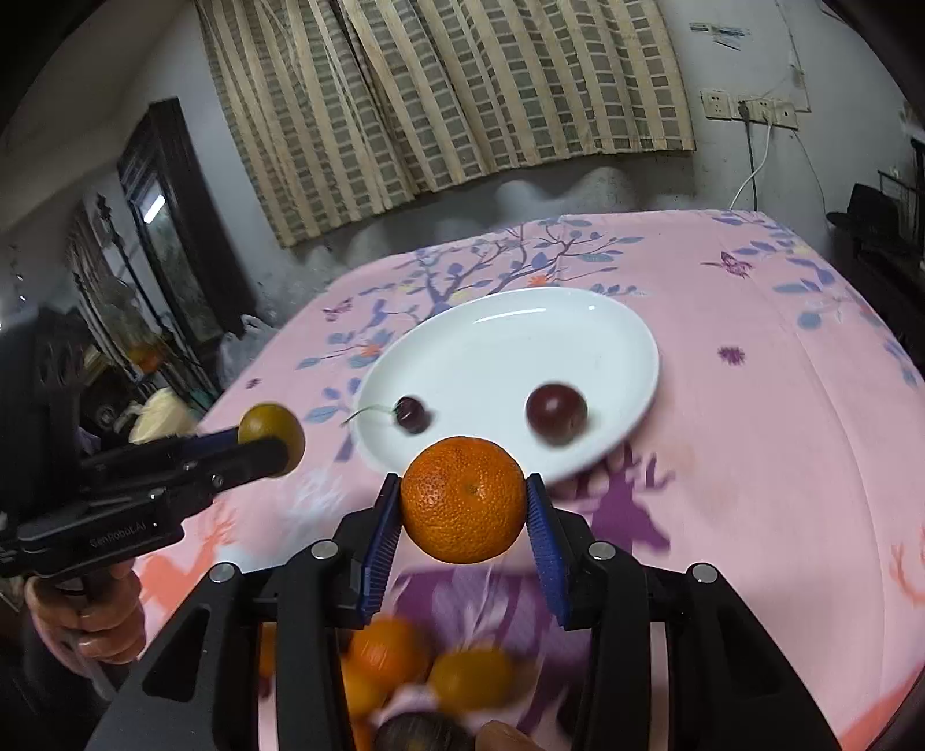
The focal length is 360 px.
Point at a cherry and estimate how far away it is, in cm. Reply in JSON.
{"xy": [557, 410], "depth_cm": 21.9}
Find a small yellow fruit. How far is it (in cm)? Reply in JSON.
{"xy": [477, 679], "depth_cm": 12.1}
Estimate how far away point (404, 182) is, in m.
0.820
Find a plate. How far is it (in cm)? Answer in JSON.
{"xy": [473, 363], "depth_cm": 34.4}
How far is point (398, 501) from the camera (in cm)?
11.1
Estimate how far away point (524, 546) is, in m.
0.194
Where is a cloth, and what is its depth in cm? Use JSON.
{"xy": [740, 428], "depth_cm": 19.0}
